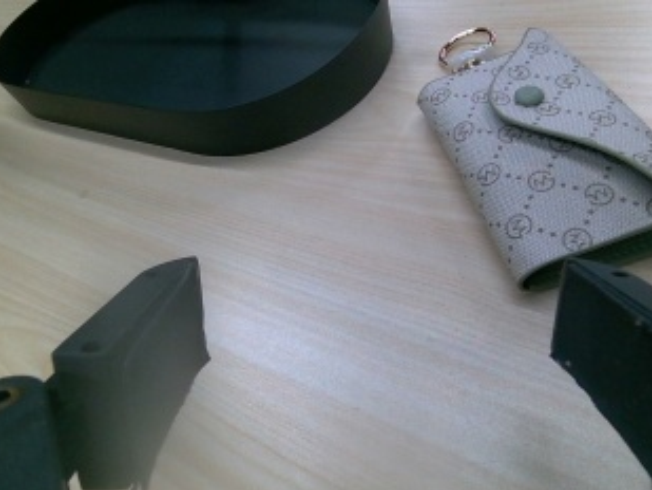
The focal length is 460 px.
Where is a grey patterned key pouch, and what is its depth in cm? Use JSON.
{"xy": [585, 191], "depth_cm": 14.9}
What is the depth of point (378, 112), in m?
0.226
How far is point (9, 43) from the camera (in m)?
0.333
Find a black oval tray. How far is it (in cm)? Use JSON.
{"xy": [201, 77], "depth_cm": 28.2}
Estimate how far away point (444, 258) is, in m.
0.172
